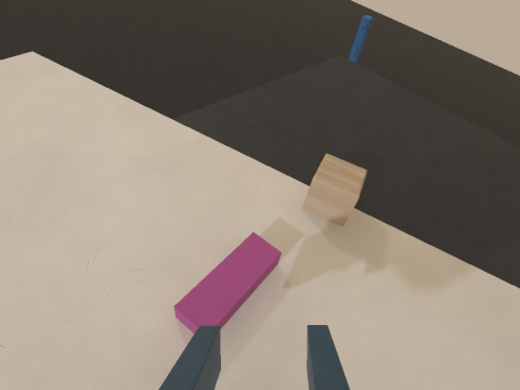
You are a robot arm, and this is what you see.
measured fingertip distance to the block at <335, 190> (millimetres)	126
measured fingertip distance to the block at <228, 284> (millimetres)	56
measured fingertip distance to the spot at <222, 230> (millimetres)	108
